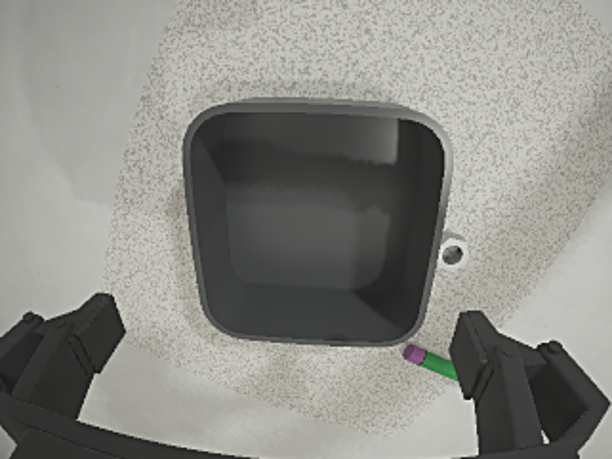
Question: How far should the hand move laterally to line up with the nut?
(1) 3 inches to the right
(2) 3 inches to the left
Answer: 1

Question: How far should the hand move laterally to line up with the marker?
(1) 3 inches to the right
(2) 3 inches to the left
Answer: 1

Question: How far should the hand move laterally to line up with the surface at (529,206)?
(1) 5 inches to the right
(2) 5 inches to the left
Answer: 1

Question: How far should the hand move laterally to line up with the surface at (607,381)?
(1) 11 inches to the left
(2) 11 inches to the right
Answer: 2

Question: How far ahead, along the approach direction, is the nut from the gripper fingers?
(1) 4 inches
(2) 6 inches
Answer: 1

